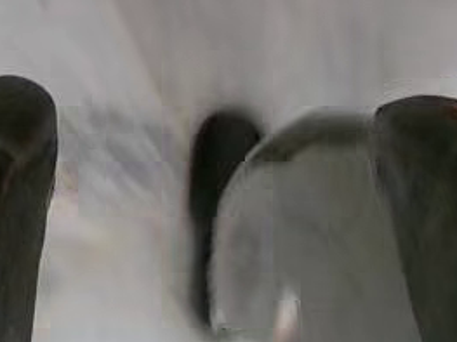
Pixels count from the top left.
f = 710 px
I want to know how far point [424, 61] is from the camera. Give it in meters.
approx. 0.646 m

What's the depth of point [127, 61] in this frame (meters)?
approx. 0.618 m

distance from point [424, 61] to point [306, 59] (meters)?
approx. 0.107 m

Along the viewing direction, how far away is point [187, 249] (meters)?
approx. 0.634 m

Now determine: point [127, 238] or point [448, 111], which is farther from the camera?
point [127, 238]

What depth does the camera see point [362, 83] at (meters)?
approx. 0.641 m

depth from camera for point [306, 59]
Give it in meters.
approx. 0.634 m

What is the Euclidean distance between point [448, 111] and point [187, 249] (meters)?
approx. 0.553 m

